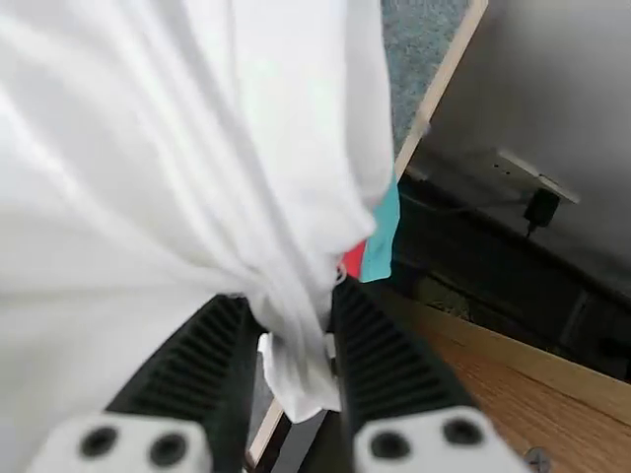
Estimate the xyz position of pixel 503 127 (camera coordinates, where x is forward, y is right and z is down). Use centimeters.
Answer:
(64.0, 27.5, -14.7)

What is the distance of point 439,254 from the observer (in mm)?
1071

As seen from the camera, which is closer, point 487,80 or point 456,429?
point 456,429

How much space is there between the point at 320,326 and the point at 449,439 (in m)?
0.061

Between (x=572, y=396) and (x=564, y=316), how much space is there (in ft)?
3.555

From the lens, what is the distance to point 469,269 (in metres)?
1.083

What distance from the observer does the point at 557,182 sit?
2.334 feet

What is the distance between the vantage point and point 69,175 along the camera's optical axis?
0.153 m

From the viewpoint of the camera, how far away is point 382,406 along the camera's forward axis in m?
0.084

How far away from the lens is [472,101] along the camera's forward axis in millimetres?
617

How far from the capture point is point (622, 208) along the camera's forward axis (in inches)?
26.91

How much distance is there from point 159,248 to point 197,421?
0.253 feet

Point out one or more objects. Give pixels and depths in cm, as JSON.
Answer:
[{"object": "white wall socket", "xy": [520, 168], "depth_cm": 72.7}, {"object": "black plug", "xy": [540, 208], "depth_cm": 73.0}]

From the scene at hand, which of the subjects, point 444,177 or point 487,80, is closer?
point 487,80

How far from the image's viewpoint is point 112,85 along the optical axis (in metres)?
0.148

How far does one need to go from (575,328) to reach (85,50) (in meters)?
1.292

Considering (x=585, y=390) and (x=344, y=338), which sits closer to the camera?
(x=344, y=338)

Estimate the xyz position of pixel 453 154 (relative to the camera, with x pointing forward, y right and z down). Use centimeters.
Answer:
(80.9, 25.8, -13.8)
